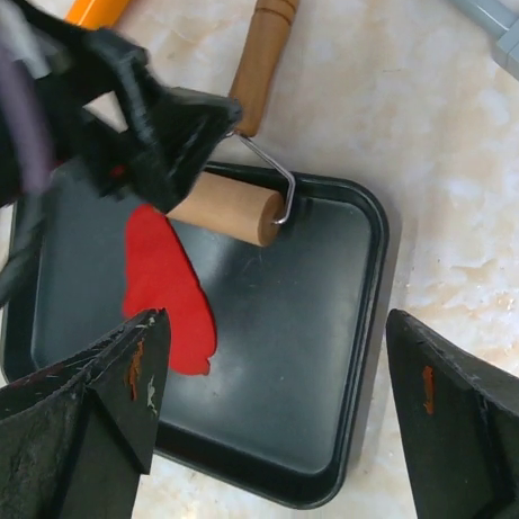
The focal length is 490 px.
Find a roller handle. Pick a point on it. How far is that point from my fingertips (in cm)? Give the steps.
Where the fingertips would meet: at (275, 319), depth ≈ 14.9 cm
Roller handle: at (276, 6), depth ≈ 34.3 cm
Forward = object depth − fingertip depth = 34.3 − 14.9 = 19.4 cm
Right of the fingertips ≈ -0.5 cm
Down from the fingertips ≈ -19.5 cm
Total distance = √(forward² + right² + down²) = √(19.4² + (-0.5)² + (-19.5)²) = 27.5 cm
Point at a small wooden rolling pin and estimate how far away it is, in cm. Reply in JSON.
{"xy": [230, 206], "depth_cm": 34.0}
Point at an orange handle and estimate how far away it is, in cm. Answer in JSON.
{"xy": [97, 9], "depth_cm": 39.6}
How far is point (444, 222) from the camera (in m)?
0.331
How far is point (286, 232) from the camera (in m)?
0.374
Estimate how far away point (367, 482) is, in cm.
35.9
